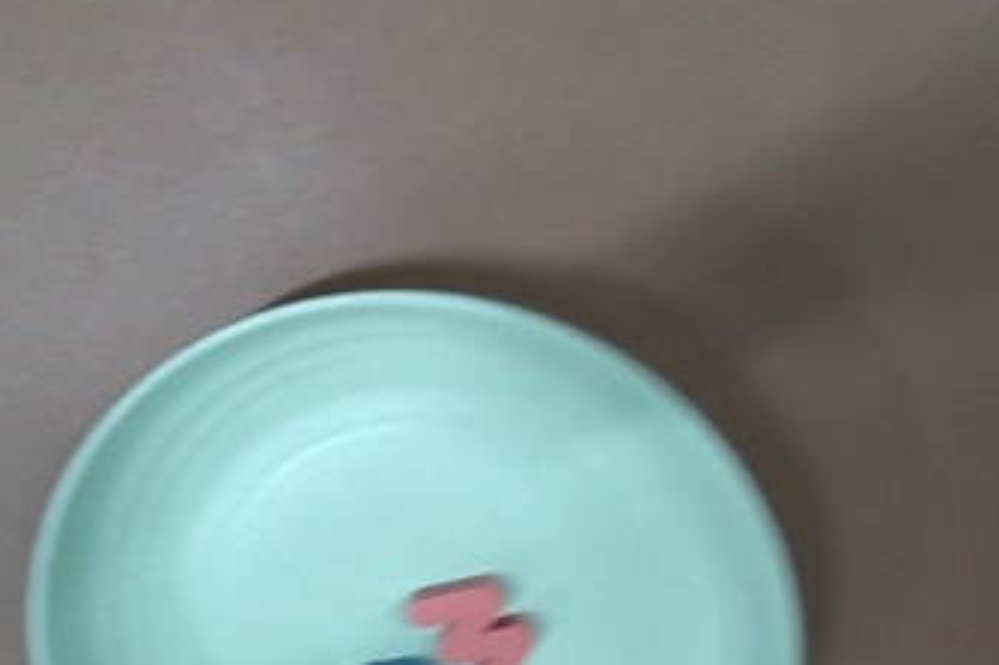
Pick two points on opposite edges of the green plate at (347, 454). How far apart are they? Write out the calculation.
Physical span ≈ 19.9 cm
Edges: (31, 636), (800, 636)
Span in the image = 800 − 31 = 769 px
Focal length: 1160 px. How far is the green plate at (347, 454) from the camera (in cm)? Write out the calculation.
Depth = focal length × physical span ÷ span in the image = 1160 × 19.9 ÷ 769 = 30.0 cm
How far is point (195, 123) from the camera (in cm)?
28.7
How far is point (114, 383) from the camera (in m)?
0.308
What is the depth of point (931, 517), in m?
0.310
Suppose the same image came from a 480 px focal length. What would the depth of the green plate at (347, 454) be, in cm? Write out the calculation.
Depth = focal length × physical span ÷ span in the image = 480 × 19.9 ÷ 769 = 12.4 cm
